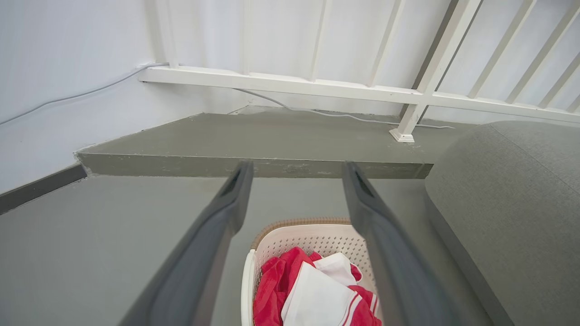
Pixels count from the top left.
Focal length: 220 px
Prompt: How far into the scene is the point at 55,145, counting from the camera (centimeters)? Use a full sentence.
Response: In camera coordinates, the point at 55,145 has a depth of 48cm.

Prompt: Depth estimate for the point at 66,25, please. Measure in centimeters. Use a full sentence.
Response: Along the camera's viewing axis, the point at 66,25 is 40cm out.

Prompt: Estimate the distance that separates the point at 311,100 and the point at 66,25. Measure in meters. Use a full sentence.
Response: The Euclidean distance from the point at 311,100 to the point at 66,25 measures 0.72m.

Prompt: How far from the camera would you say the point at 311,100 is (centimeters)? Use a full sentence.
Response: The z-distance from the camera to the point at 311,100 is 88cm.

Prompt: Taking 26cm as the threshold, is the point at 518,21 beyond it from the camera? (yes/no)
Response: Yes

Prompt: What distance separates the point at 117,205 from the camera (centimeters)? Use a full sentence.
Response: From the lens, the point at 117,205 is about 51cm away.

